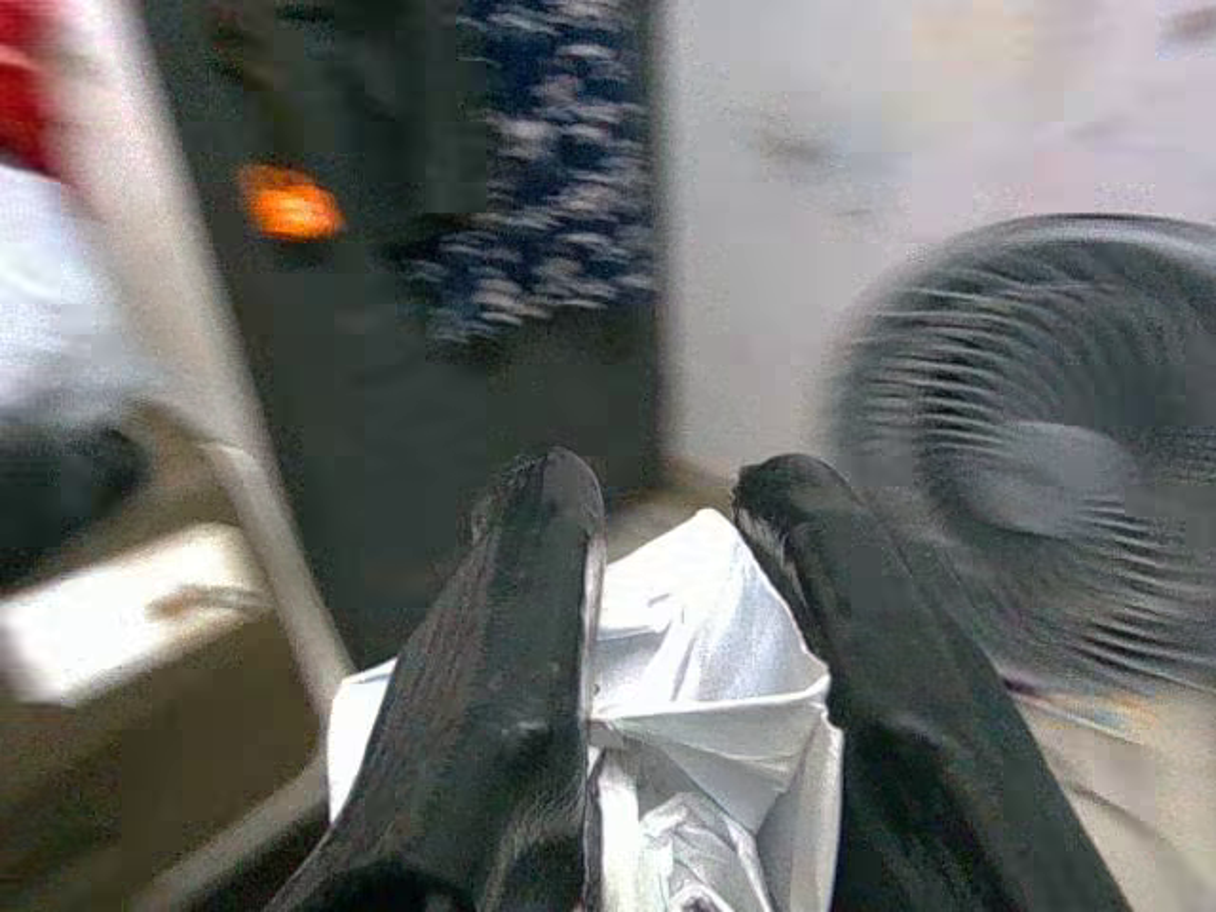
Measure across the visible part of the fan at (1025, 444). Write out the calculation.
Real span ≈ 25.4 cm
Endpoints: (1025, 221), (1025, 683)
Span in the image = 683 - 221 = 462 px
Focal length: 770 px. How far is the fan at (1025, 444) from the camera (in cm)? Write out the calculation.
Distance = focal length * real span / span in the image = 770 * 25.4 / 462 = 42.3 cm
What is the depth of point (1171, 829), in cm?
88.9
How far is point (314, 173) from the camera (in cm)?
89.4
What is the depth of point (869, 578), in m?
0.071
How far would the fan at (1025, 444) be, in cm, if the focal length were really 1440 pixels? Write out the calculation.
Distance = focal length * real span / span in the image = 1440 * 25.4 / 462 = 79.2 cm
